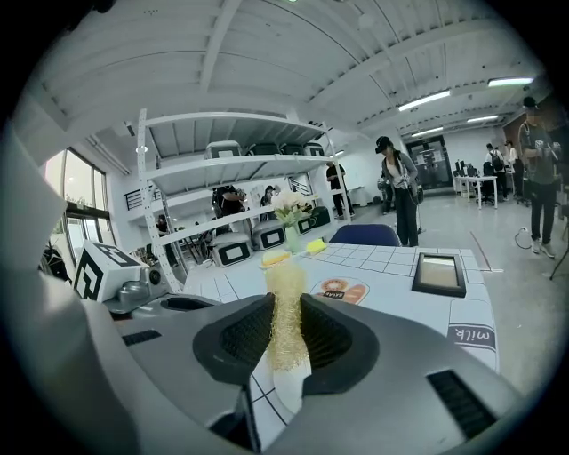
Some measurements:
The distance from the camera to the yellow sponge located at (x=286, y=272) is eleven centimetres.
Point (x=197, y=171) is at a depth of eighty-five centimetres.
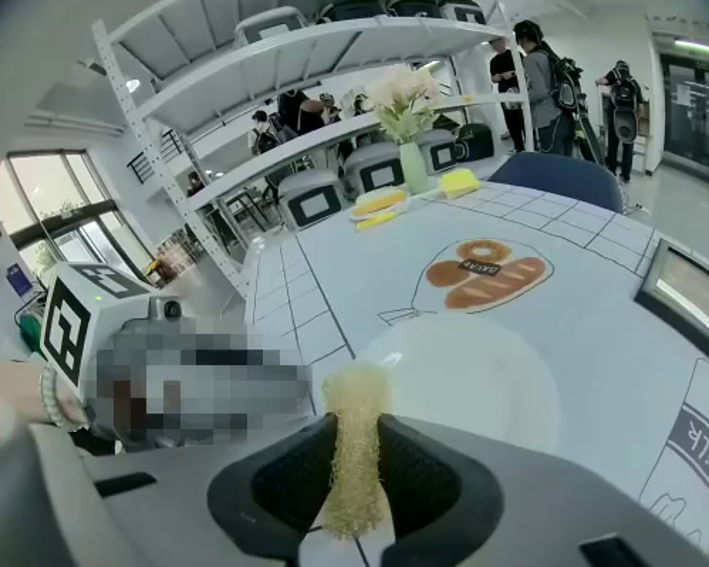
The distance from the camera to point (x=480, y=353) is fifteen centimetres.
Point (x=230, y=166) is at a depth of four hundred thirty-five centimetres.
